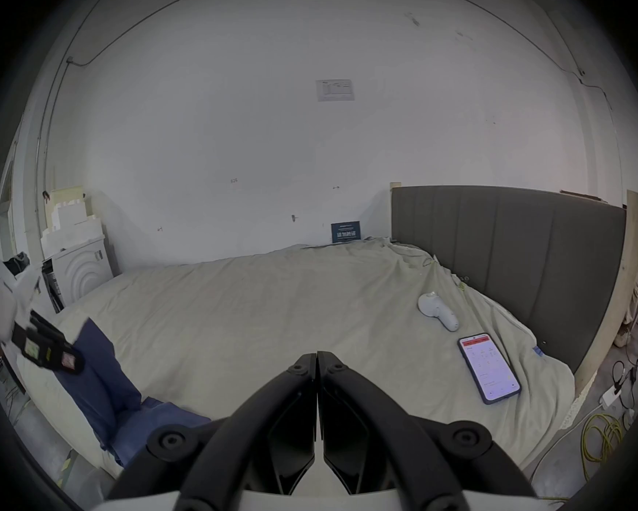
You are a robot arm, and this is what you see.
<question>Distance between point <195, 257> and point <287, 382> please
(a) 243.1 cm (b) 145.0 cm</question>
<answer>b</answer>
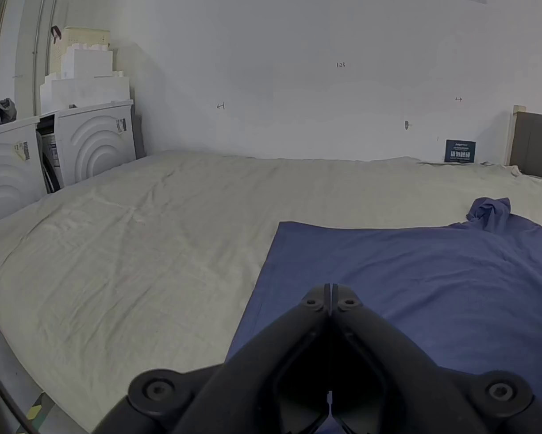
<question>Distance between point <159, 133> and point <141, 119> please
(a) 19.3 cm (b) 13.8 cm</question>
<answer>a</answer>
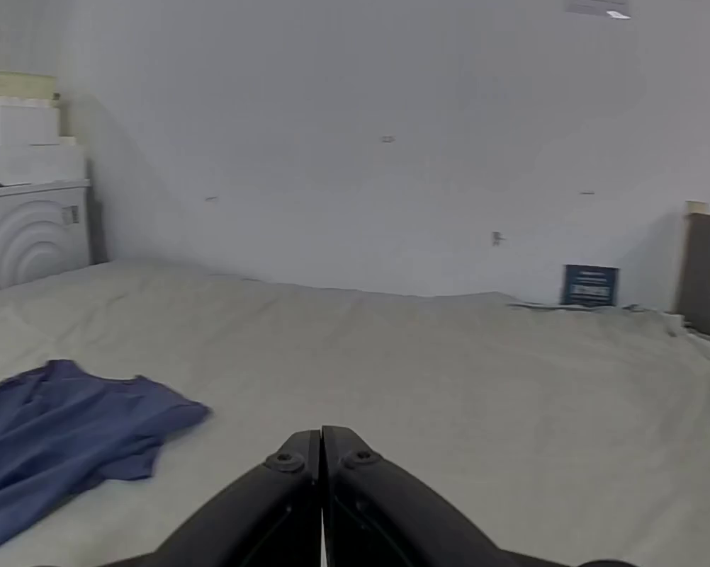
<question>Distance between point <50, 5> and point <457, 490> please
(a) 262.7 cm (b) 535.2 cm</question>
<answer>a</answer>
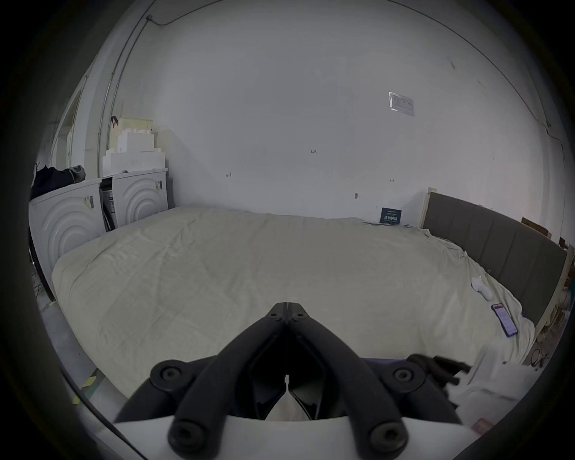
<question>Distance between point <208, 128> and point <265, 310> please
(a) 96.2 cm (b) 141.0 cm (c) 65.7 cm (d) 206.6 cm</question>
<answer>b</answer>
